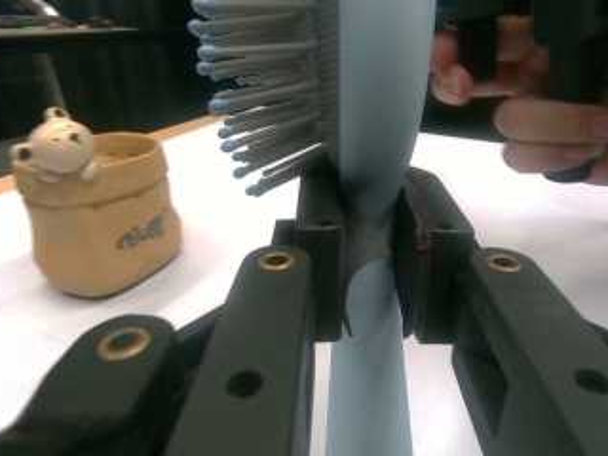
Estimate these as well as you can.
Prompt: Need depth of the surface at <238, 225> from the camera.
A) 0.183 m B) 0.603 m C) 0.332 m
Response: C

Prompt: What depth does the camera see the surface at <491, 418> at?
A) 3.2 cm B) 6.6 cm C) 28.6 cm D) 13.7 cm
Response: B

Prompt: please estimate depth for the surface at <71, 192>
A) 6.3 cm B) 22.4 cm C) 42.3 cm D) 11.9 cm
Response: B

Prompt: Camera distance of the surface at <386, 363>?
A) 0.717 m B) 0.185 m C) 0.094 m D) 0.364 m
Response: C

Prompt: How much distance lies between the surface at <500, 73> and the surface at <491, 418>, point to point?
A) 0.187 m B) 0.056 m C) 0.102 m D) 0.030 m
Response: A

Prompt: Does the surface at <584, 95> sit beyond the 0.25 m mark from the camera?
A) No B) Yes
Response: A

